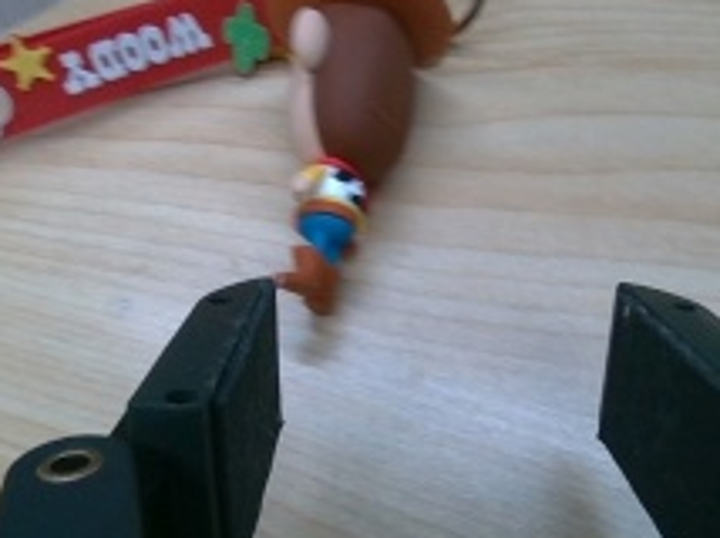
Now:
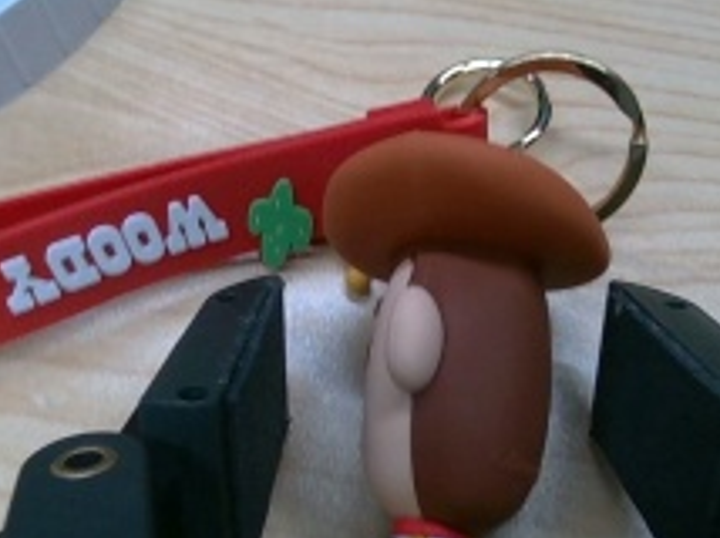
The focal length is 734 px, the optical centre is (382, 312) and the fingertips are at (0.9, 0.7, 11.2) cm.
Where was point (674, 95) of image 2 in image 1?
out of view
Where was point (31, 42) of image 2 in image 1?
out of view
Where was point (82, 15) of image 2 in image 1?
out of view
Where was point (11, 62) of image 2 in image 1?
out of view
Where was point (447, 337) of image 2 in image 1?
[334, 40]
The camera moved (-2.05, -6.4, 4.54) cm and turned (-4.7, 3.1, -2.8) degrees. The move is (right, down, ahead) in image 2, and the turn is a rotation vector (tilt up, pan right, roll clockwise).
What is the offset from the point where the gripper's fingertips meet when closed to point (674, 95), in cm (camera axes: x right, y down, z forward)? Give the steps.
Match in image 1: out of view, so can't triangulate
Depth by eye ≈ 13.8 cm
Right of the camera = (x - centre x) * depth / focal length = (674 - 382) * 13.8 / 734 = 5.5 cm
Down from the camera = (y - centre y) * depth / focal length = (95 - 312) * 13.8 / 734 = -4.1 cm
From the fingertips = (right, down, depth) - fingertips = (5.5, -4.1, 13.8) - (0.9, 0.7, 11.2) = (4.6, -4.8, 2.6) cm
Is that point where the fingertips would close? no
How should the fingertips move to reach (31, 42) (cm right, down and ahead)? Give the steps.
Match in image 1: out of view, so can't triangulate
Depth by eye ≈ 13.3 cm
Right of the camera = (x - centre x) * depth / focal length = (31 - 382) * 13.3 / 734 = -6.4 cm
Down from the camera = (y - centre y) * depth / focal length = (42 - 312) * 13.3 / 734 = -4.9 cm
From the fingertips = (right, down, depth) - fingertips = (-6.4, -4.9, 13.3) - (0.9, 0.7, 11.2) = (-7.3, -5.6, 2.1) cm
Is that point where the fingertips would close? no
